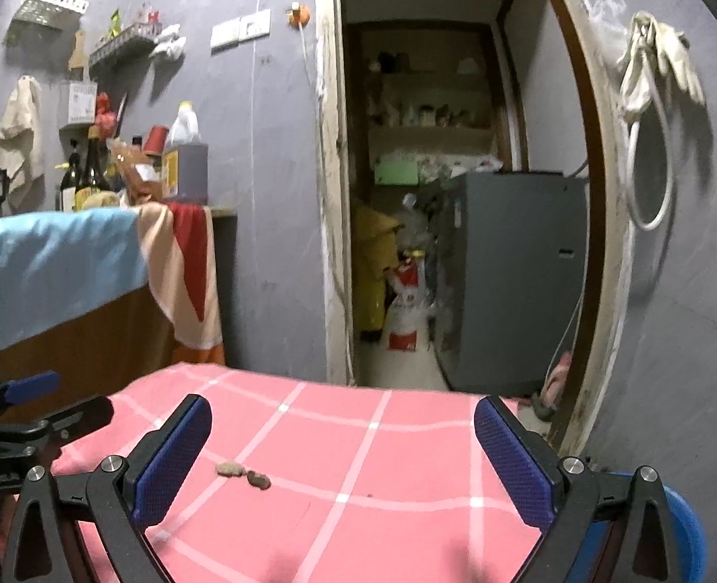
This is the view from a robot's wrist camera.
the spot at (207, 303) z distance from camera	572 millimetres
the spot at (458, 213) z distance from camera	1050 millimetres
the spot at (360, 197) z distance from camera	1799 millimetres
